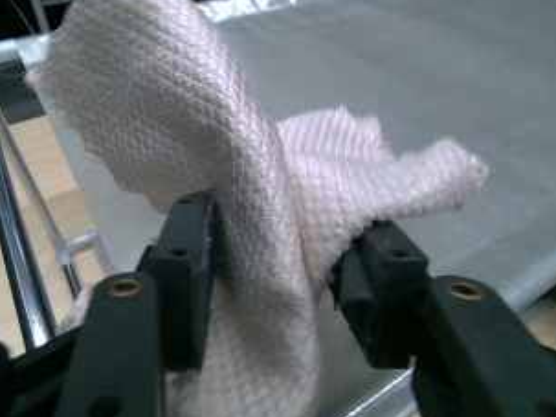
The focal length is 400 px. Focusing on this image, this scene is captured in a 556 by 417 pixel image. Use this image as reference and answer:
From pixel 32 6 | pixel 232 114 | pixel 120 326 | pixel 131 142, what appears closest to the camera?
pixel 120 326

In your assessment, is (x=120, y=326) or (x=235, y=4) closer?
(x=120, y=326)

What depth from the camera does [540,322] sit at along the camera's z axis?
13.71 inches

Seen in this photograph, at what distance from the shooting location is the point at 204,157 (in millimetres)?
104

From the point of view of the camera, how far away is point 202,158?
0.106 metres

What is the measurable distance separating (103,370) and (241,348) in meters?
0.045

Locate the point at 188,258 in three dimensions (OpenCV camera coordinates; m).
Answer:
(-0.017, 0.009, 0.074)

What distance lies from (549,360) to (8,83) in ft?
6.822

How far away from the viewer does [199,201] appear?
0.097 meters

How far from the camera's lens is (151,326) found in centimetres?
5.9

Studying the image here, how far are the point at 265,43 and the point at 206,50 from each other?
0.202 metres

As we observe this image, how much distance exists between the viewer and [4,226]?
5.04 inches

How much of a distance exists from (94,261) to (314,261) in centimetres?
30.5

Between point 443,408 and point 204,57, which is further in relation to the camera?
point 204,57

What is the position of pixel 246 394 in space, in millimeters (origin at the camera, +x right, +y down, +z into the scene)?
(-7, 40, 86)

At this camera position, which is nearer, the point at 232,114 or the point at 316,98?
the point at 232,114

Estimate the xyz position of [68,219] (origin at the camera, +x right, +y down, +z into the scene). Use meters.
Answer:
(-0.206, 0.011, 0.372)

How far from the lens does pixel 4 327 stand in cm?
29.2

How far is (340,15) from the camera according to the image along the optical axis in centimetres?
32.4

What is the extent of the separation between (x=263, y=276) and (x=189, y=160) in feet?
0.135

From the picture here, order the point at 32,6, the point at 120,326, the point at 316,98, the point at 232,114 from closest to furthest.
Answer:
the point at 120,326 → the point at 232,114 → the point at 316,98 → the point at 32,6

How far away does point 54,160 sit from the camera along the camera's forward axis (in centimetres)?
43.1

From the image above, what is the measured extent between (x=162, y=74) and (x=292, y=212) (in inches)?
1.87
